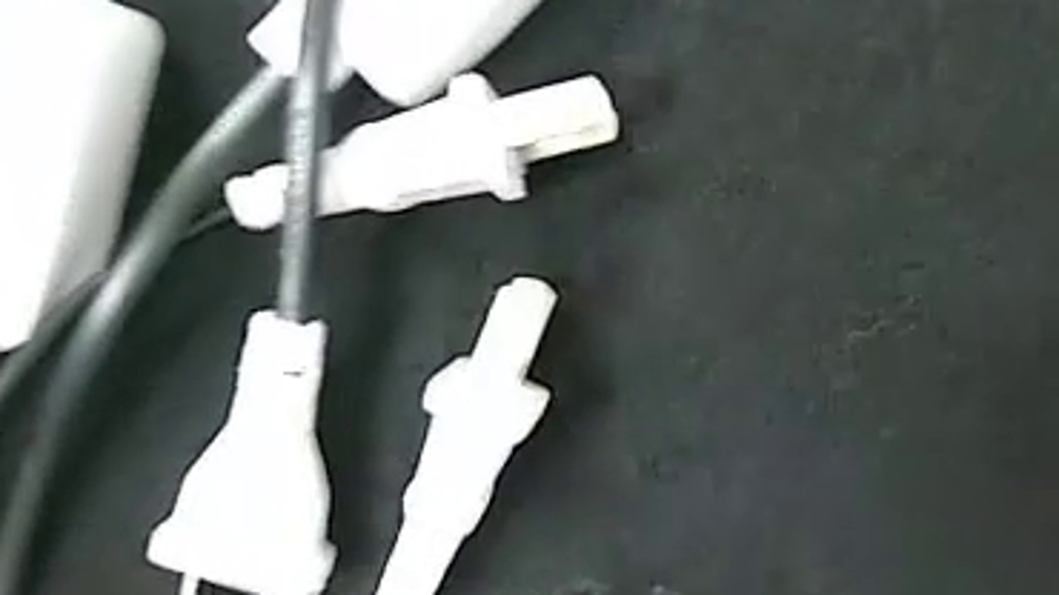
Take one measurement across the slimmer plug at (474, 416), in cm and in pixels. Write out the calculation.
Real size ≈ 5.1 cm
Endpoints: (381, 577), (551, 286)
Apparent size = √((551 − 381)² + (577 − 286)²) = 337 px
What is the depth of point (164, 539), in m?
0.181
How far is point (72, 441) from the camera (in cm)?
19.3
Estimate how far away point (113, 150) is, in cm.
17.5
